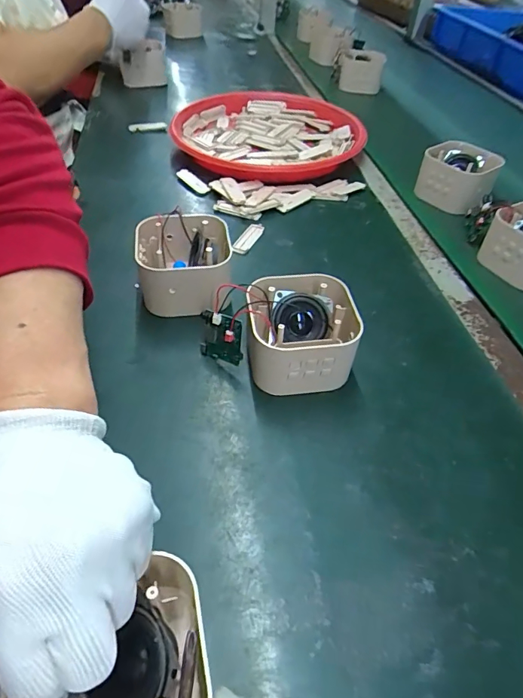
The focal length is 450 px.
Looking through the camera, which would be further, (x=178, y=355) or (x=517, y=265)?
(x=517, y=265)

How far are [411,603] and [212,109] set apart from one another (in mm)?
764

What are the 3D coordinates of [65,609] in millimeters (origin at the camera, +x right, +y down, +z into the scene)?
(-73, 97, 167)

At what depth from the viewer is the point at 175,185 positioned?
0.618 m

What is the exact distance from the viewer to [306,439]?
348 mm

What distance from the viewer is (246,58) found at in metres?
1.077

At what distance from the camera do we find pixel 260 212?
56.4 cm

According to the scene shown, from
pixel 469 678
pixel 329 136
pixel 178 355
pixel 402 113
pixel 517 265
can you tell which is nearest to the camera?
pixel 469 678

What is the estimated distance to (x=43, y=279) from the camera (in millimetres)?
241

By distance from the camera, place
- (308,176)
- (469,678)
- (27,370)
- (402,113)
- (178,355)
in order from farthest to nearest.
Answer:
(402,113)
(308,176)
(178,355)
(469,678)
(27,370)

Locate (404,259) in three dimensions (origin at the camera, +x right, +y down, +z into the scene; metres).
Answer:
(0.165, -0.103, 0.517)

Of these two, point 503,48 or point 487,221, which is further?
point 503,48

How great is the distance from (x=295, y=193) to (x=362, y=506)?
1.417 feet

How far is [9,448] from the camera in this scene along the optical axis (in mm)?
194

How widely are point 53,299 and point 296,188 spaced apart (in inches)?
17.48

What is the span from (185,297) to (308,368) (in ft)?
0.457

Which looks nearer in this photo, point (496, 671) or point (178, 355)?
point (496, 671)

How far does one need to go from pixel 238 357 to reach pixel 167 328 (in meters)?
0.091

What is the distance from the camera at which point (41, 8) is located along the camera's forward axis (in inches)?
31.14

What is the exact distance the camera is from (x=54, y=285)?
243mm

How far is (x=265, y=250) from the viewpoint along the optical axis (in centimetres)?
51.9

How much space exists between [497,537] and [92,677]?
26.0 cm

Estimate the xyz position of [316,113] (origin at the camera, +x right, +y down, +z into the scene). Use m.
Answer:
(0.094, -0.400, 0.759)
